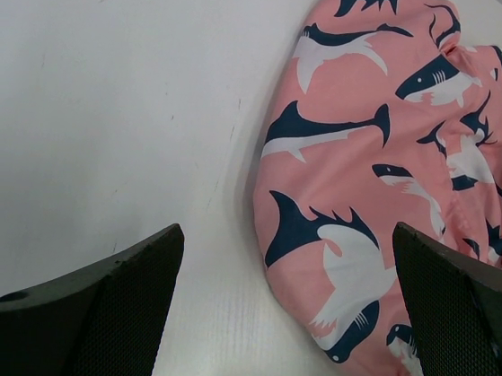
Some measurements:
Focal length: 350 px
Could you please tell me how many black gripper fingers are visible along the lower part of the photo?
There are two black gripper fingers visible.

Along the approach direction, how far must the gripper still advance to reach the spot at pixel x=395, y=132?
14.7 centimetres

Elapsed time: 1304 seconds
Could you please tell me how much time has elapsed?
The elapsed time is 1304 seconds.

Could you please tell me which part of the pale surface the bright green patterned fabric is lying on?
The patterned fabric is actually pink, and it's on the right side.

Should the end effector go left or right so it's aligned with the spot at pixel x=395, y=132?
right

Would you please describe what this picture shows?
The picture shows a pink piece of fabric printed with navy and white sharks lying on a pale surface, with two dark gripper fingers reaching in from the lower corners.

